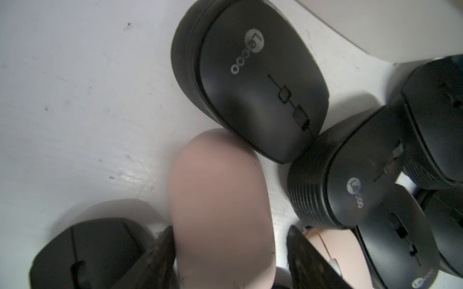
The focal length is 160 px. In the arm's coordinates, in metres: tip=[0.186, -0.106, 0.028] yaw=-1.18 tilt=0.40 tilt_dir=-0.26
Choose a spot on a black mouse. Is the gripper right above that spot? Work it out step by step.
Black mouse: at (246, 71)
Spot straight below the gripper: (223, 213)
Gap right in the image: about 0.006 m
Gap up in the image: about 0.082 m
Image right, in the arm's axes = (cos(yaw), sin(yaw)) = (cos(-1.18), sin(-1.18)) = (0.381, -0.925)
Image up, in the arm's axes = (-sin(yaw), cos(yaw)) = (0.925, 0.381)
Move = gap right * image right + gap up * image up = 0.006 * (0.381, -0.925) + 0.082 * (0.925, 0.381) = (0.078, 0.026) m
New position = tip + move = (0.186, -0.106) + (0.078, 0.026) = (0.264, -0.080) m
Length of the move = sqrt(0.078^2 + 0.026^2) = 0.082 m
Lined up (within 0.02 m)? 0.082 >= 0.02, so no
